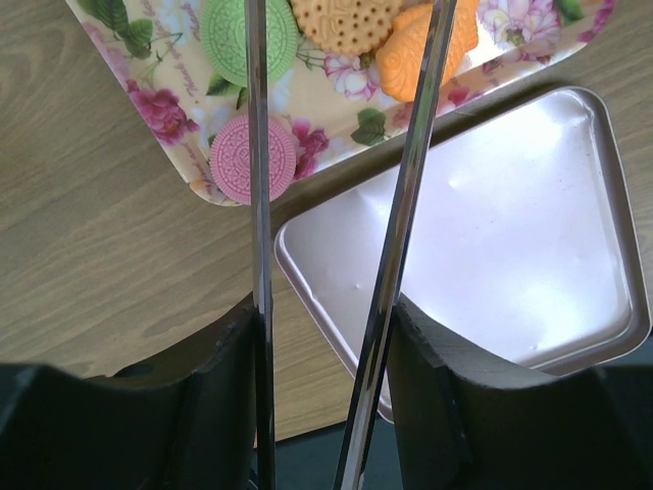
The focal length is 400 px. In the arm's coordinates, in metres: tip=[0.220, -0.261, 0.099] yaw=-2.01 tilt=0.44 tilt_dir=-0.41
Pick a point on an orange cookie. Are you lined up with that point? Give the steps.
Orange cookie: pixel (343, 26)
Going straight down, the gripper lands at: (328, 215)
Error right in the image ≈ 0.008 m
Error up in the image ≈ 0.094 m
Image right, in the arm's axes = (cos(yaw), sin(yaw)) = (cos(-2.01), sin(-2.01)) = (-0.425, -0.905)
Image up, in the arm's axes = (-sin(yaw), cos(yaw)) = (0.905, -0.425)
Move = error right × image right + error up × image up = 0.008 × (-0.425, -0.905) + 0.094 × (0.905, -0.425) = (0.082, -0.047) m
Target = tip + move = (0.220, -0.261) + (0.082, -0.047) = (0.302, -0.308) m
Distance to move = √(0.082² + (-0.047)²) = 0.095 m
Lined up (within 0.02 m)? 0.095 ≥ 0.02, so no
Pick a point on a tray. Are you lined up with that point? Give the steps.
Tray: pixel (522, 260)
Going straight down, the gripper lands at: (328, 215)
Error right in the image ≈ 0.117 m
Error up in the image ≈ -0.030 m
Image right, in the arm's axes = (cos(yaw), sin(yaw)) = (cos(-2.01), sin(-2.01)) = (-0.425, -0.905)
Image up, in the arm's axes = (-sin(yaw), cos(yaw)) = (0.905, -0.425)
Move = error right × image right + error up × image up = 0.117 × (-0.425, -0.905) + (-0.030) × (0.905, -0.425) = (-0.077, -0.093) m
Target = tip + move = (0.220, -0.261) + (-0.077, -0.093) = (0.143, -0.354) m
Distance to move = √((-0.077)² + (-0.093)²) = 0.121 m
Lined up (within 0.02 m)? 0.121 ≥ 0.02, so no
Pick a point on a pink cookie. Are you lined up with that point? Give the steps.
Pink cookie: pixel (230, 148)
Going straight down, the gripper lands at: (328, 215)
Error right in the image ≈ -0.049 m
Error up in the image ≈ 0.040 m
Image right, in the arm's axes = (cos(yaw), sin(yaw)) = (cos(-2.01), sin(-2.01)) = (-0.425, -0.905)
Image up, in the arm's axes = (-sin(yaw), cos(yaw)) = (0.905, -0.425)
Move = error right × image right + error up × image up = -0.049 × (-0.425, -0.905) + 0.040 × (0.905, -0.425) = (0.057, 0.027) m
Target = tip + move = (0.220, -0.261) + (0.057, 0.027) = (0.277, -0.234) m
Distance to move = √(0.057² + 0.027²) = 0.063 m
Lined up (within 0.02 m)? 0.063 ≥ 0.02, so no
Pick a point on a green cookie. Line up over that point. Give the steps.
Green cookie: pixel (222, 17)
Going straight down, the gripper lands at: (328, 215)
Error right in the image ≈ -0.045 m
Error up in the image ≈ 0.098 m
Image right, in the arm's axes = (cos(yaw), sin(yaw)) = (cos(-2.01), sin(-2.01)) = (-0.425, -0.905)
Image up, in the arm's axes = (-sin(yaw), cos(yaw)) = (0.905, -0.425)
Move = error right × image right + error up × image up = -0.045 × (-0.425, -0.905) + 0.098 × (0.905, -0.425) = (0.108, -0.001) m
Target = tip + move = (0.220, -0.261) + (0.108, -0.001) = (0.328, -0.262) m
Distance to move = √(0.108² + (-0.001)²) = 0.108 m
Already lined up (within 0.02 m)? 0.108 ≥ 0.02, so no
